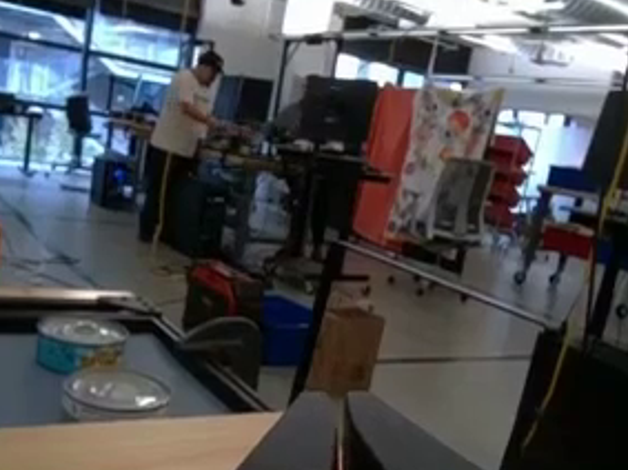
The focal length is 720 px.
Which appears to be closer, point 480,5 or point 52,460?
point 52,460

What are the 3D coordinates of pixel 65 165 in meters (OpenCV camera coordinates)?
(-1.708, -0.476, 4.909)

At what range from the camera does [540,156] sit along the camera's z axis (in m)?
5.065

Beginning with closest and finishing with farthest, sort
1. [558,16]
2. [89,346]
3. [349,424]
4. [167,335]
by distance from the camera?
[349,424]
[89,346]
[167,335]
[558,16]

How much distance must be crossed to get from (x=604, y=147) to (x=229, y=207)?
241.0 cm

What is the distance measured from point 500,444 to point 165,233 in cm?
270.5

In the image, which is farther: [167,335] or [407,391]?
[407,391]

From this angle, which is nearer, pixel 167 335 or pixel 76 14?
pixel 167 335

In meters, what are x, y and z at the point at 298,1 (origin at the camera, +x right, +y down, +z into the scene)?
(-0.120, -1.605, 5.158)

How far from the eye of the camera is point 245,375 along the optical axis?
768 mm

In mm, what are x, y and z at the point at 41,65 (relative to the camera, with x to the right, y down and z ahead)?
(-1814, -1120, 4781)

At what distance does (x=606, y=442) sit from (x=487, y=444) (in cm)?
63.6

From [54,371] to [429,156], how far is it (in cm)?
431.9

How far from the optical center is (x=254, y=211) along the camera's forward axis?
15.785 ft

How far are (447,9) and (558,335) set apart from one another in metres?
3.506

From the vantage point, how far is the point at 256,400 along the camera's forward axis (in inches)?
24.78

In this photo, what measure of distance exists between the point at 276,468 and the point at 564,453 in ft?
7.928

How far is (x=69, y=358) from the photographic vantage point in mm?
635

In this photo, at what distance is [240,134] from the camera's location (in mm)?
4764

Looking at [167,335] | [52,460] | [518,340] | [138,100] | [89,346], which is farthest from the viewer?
[138,100]

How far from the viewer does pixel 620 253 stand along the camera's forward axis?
9.295 feet

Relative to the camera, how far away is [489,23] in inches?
209.18

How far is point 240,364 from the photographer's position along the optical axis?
0.761m
